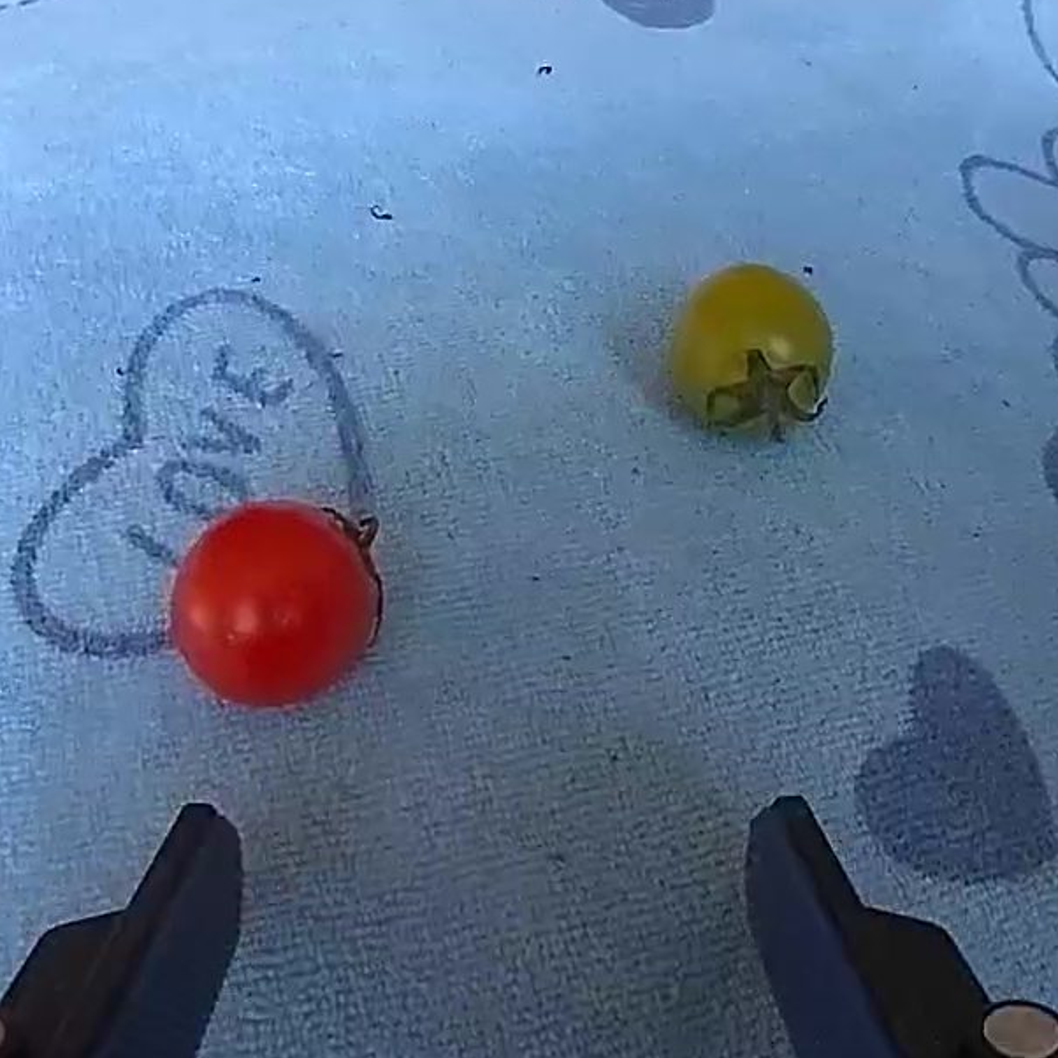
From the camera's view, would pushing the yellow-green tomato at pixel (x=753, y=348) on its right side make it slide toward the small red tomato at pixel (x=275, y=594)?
yes
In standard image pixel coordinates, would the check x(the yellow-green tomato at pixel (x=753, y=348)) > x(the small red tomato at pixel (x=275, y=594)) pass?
yes
